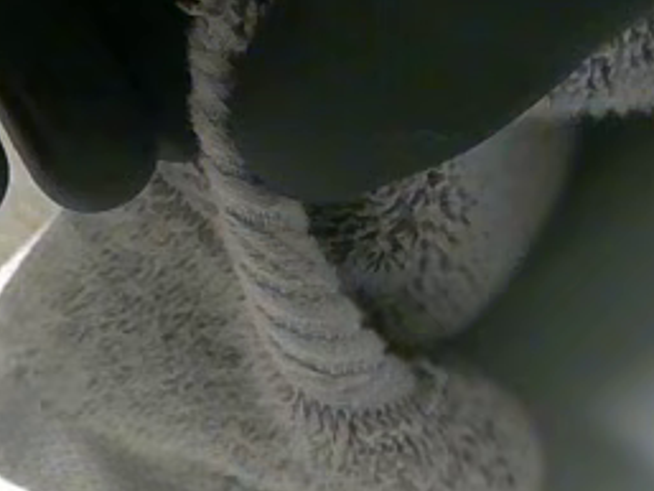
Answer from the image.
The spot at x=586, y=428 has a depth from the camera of 22.0 cm.
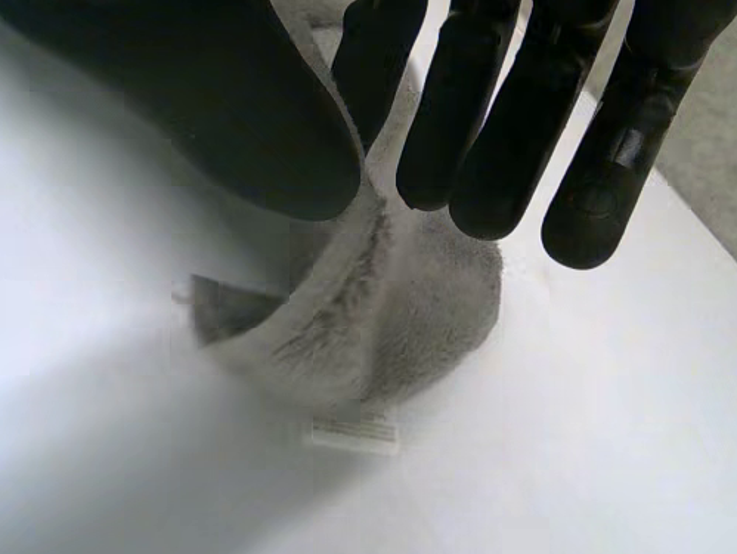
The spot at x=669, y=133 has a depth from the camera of 62.8 cm.
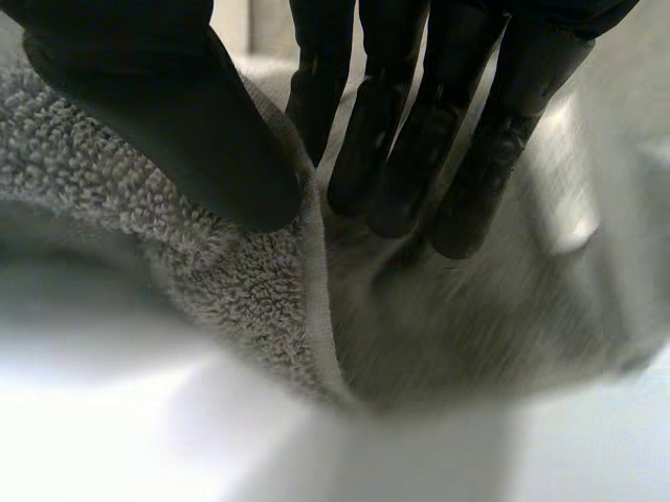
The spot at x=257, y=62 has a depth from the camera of 80.0 cm.
